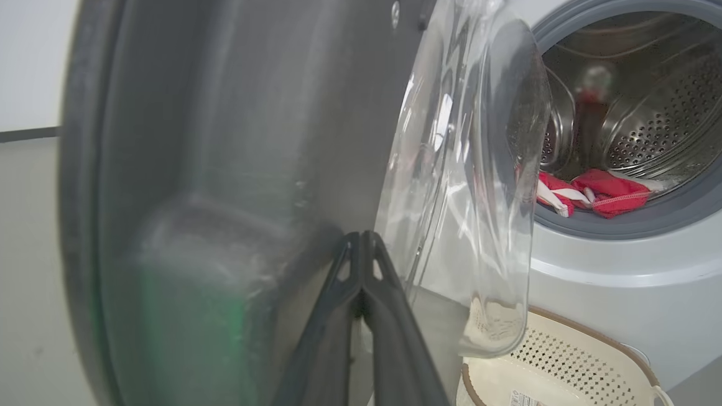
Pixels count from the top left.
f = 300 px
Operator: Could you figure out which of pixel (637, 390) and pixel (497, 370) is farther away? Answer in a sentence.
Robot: Between pixel (637, 390) and pixel (497, 370), the one lying at greater depth is pixel (497, 370).
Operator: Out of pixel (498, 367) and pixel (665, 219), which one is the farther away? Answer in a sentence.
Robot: Of pixel (498, 367) and pixel (665, 219), the camera is farther from pixel (498, 367).
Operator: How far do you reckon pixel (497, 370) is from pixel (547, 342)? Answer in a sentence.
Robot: Measured in 3D, the distance from pixel (497, 370) to pixel (547, 342) is 0.112 m.
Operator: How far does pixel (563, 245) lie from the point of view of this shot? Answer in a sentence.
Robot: The distance between the lens and pixel (563, 245) is 0.491 m.
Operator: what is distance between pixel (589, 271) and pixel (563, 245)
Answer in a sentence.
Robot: The actual distance between pixel (589, 271) and pixel (563, 245) is close to 0.061 m.
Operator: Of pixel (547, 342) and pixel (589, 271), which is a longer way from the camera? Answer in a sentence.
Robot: Comparing pixel (547, 342) with pixel (589, 271), the object at greater depth is pixel (547, 342).
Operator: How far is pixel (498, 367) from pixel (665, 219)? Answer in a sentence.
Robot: The segment joining pixel (498, 367) and pixel (665, 219) has a length of 0.395 m.
